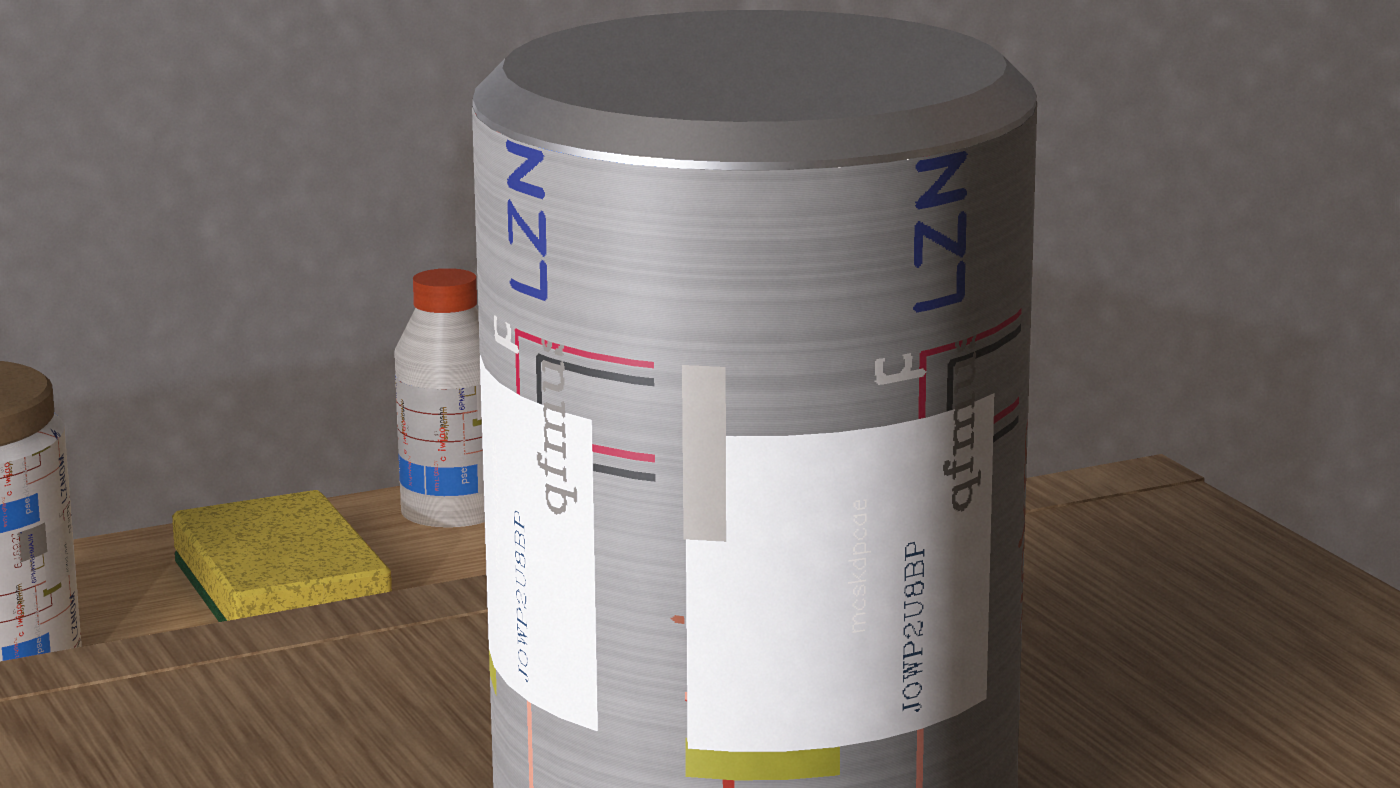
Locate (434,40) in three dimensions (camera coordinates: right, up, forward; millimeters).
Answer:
(-233, 310, 2705)

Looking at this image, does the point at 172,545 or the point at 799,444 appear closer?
the point at 799,444

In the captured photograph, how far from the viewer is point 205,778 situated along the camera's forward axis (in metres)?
0.453

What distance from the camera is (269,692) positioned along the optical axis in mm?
482

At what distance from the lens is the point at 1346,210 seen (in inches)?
125.72

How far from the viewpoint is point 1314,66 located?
3.122m

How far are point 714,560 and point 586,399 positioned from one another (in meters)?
0.026

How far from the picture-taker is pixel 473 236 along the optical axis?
277.7cm

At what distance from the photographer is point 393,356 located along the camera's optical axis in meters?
2.777

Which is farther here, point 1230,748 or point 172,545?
point 172,545

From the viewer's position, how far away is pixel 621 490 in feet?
1.275

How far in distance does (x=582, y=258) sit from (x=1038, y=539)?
181 mm

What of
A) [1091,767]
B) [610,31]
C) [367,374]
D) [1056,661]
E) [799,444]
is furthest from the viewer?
[367,374]

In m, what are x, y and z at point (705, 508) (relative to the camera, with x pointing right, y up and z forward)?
(0.001, -0.014, 0.386)

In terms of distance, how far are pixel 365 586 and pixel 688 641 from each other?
0.973 meters

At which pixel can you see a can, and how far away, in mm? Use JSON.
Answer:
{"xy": [755, 402], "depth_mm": 380}

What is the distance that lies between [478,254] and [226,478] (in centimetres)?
237.0

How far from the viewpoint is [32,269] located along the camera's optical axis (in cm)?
261.0
